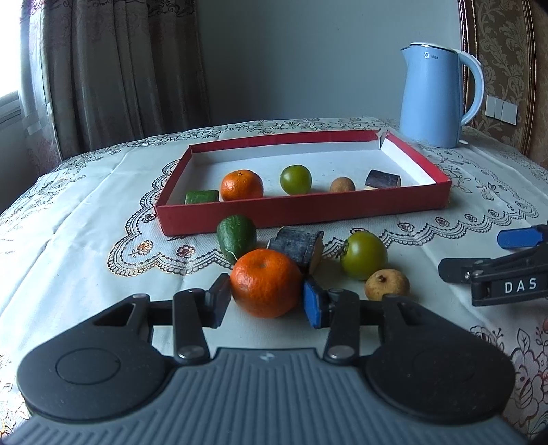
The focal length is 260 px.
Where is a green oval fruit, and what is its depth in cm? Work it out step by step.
Location: (236, 232)
Edge pixels: (220, 248), (253, 223)
Apparent span = √((253 - 220)² + (248 - 223)²) = 41 px
Real span ≈ 3.3 cm
Depth = focal length × real span / apparent span = 260 × 3.3 / 41 = 20.9 cm
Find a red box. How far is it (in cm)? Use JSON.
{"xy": [339, 152], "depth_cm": 38.8}
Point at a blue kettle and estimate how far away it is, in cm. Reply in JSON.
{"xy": [432, 105], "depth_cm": 42.0}
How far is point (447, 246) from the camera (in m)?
0.20
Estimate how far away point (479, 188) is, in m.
0.29
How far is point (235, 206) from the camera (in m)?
0.22
